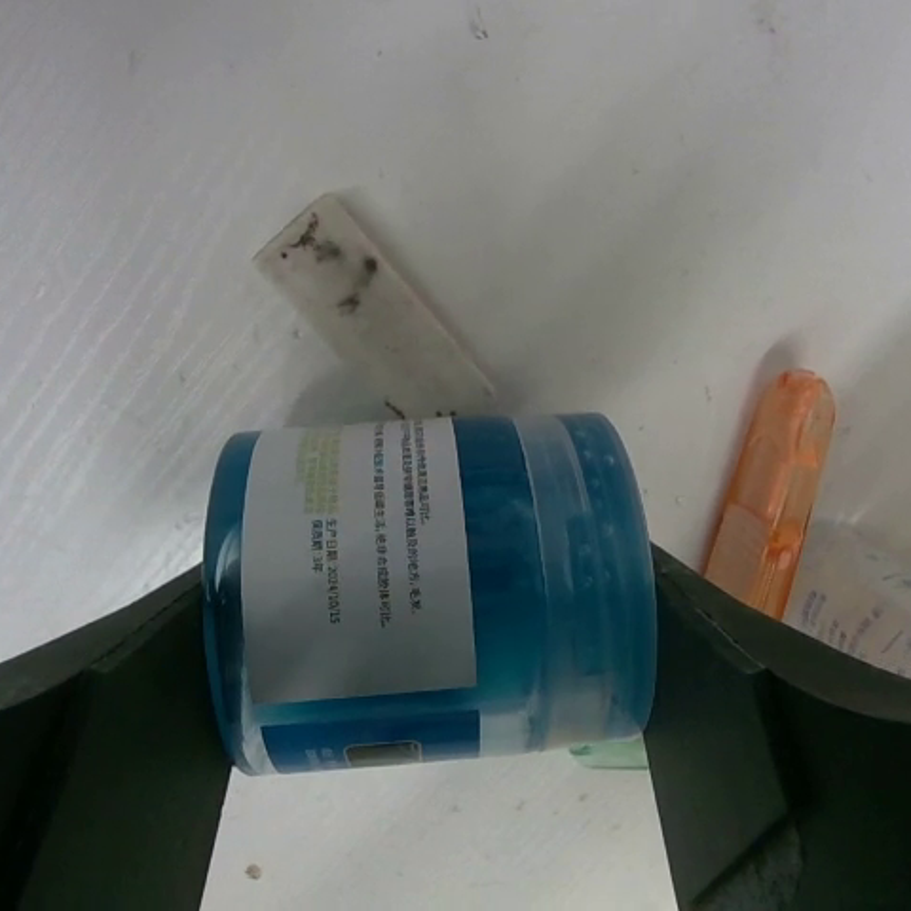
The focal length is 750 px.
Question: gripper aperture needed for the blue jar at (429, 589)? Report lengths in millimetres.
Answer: 68 millimetres

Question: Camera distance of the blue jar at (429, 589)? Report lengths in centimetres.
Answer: I'd estimate 11.0 centimetres.

